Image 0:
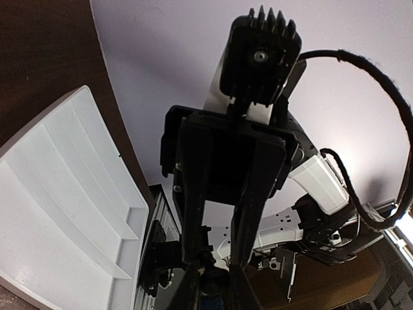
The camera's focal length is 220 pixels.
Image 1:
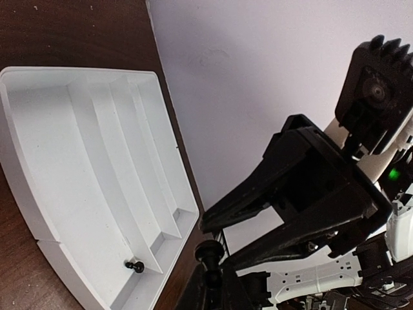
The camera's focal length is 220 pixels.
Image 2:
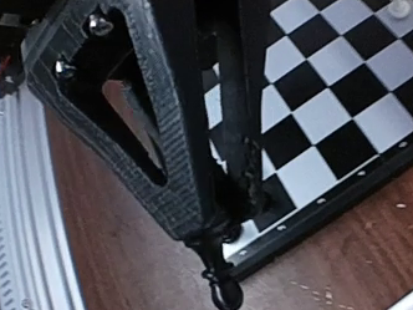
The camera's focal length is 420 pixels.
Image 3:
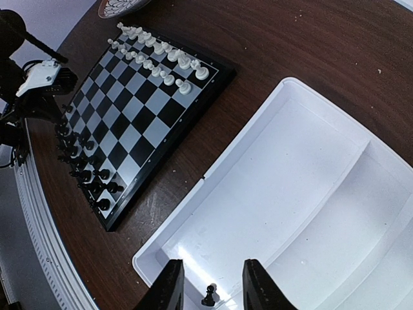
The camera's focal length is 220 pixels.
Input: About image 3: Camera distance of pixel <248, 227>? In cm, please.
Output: ~22.2 centimeters
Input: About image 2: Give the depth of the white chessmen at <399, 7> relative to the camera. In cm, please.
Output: ~27.4 centimeters
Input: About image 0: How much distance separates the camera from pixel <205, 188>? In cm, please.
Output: ~11.8 centimeters
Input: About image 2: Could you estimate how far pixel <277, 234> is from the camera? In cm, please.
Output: ~27.1 centimeters
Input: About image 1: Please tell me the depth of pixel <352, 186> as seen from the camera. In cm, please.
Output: ~10.6 centimeters
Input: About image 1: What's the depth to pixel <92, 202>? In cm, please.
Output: ~21.3 centimeters
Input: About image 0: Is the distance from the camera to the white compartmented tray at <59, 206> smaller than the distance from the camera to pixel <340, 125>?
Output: Yes
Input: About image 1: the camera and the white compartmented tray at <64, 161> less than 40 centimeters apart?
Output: Yes
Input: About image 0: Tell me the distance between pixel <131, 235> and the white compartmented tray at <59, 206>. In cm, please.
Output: ~18.8 centimeters
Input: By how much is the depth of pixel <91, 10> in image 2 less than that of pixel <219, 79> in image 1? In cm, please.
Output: 39.9 centimeters
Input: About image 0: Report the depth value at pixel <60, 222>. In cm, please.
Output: ~20.6 centimeters
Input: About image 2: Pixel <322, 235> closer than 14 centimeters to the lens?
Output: No
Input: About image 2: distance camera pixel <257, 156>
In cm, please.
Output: ~12.7 centimeters
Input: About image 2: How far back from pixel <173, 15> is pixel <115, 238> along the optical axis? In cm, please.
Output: ~26.0 centimeters
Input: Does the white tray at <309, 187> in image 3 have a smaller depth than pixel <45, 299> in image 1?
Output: No
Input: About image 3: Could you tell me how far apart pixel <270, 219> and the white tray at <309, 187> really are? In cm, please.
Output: ~5.3 centimeters
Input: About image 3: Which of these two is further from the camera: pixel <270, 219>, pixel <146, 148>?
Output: Pixel <146, 148>
